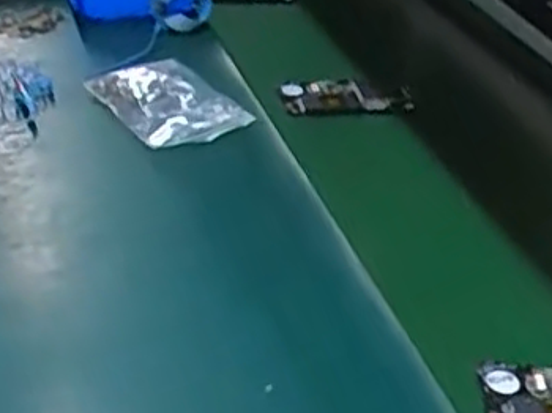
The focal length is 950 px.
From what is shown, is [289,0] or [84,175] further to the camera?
[289,0]

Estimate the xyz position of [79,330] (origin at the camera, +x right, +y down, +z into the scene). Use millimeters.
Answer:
(-128, 81, 614)

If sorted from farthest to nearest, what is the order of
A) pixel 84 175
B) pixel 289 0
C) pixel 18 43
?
1. pixel 289 0
2. pixel 18 43
3. pixel 84 175

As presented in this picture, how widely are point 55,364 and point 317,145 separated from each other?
1.252 ft

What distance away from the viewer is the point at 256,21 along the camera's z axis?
1.138 m

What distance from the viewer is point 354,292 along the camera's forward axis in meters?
0.635

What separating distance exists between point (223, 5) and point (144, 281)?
53.2cm

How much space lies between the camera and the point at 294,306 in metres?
0.622

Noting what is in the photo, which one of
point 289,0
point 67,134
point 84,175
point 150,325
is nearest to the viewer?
point 150,325

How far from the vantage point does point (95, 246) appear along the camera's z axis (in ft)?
2.239

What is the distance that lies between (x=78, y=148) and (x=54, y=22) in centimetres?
24.5

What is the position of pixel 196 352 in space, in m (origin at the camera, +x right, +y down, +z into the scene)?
(-0.050, 0.092, 0.594)

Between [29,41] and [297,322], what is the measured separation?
0.520 m

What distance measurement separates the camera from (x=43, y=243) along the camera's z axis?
0.684 m

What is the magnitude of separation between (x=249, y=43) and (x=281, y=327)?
621 mm

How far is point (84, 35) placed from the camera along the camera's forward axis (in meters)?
1.008

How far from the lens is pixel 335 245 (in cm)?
66.4

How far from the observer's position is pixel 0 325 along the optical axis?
61.7 cm

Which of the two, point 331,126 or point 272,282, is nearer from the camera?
point 272,282

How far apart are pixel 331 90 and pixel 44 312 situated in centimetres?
39.7

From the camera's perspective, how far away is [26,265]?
0.661 meters

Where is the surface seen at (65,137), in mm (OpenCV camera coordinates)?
(-185, -60, 829)
